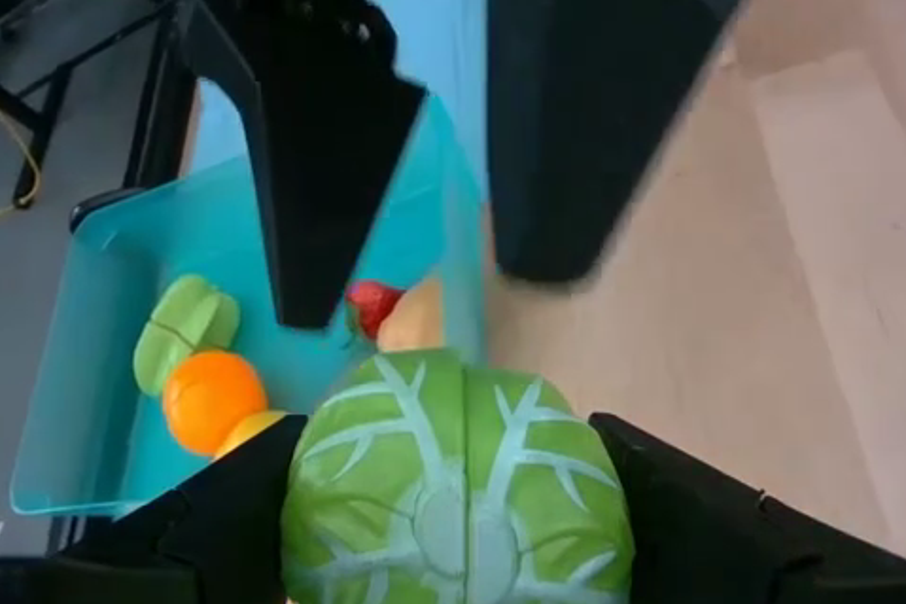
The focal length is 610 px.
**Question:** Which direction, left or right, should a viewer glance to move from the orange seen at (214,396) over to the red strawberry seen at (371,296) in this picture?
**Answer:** right

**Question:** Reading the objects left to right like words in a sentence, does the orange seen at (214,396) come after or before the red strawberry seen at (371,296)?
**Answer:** before

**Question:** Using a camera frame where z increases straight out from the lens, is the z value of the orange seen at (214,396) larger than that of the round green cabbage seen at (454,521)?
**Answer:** yes

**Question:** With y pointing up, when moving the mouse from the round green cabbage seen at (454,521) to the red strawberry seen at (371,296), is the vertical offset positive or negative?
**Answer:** positive

